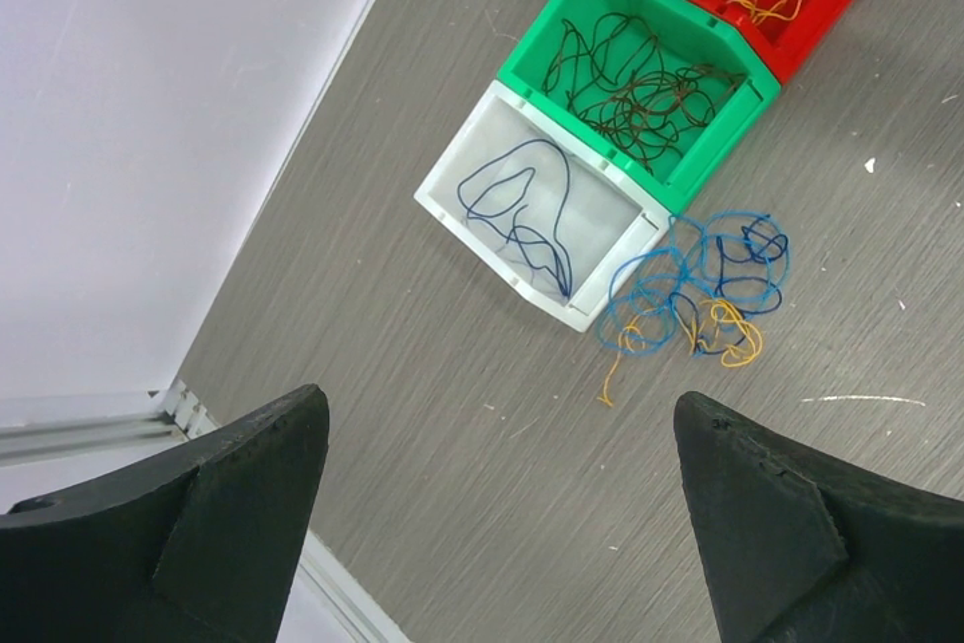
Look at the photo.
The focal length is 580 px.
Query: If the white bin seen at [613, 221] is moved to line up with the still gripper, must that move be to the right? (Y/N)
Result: N
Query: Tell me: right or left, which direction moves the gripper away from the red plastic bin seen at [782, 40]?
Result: left
